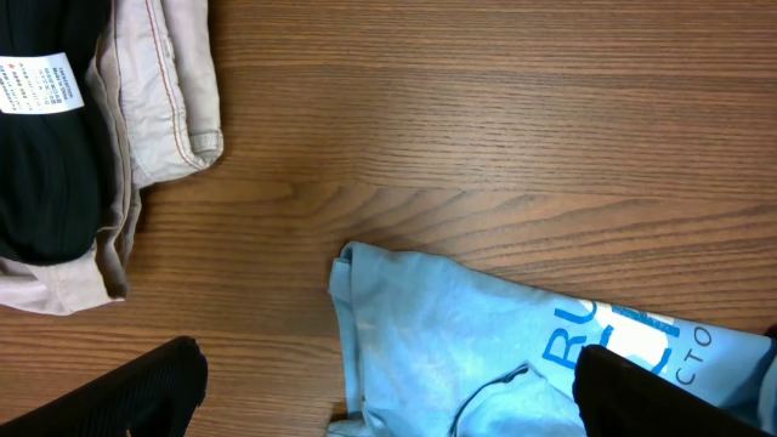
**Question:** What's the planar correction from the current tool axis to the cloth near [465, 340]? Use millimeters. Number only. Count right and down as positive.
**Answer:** [56, 135]

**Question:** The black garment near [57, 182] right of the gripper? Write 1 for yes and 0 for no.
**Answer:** 0

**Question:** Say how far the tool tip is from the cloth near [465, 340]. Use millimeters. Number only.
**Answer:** 210

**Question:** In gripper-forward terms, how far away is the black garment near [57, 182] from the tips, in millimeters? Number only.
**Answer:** 121

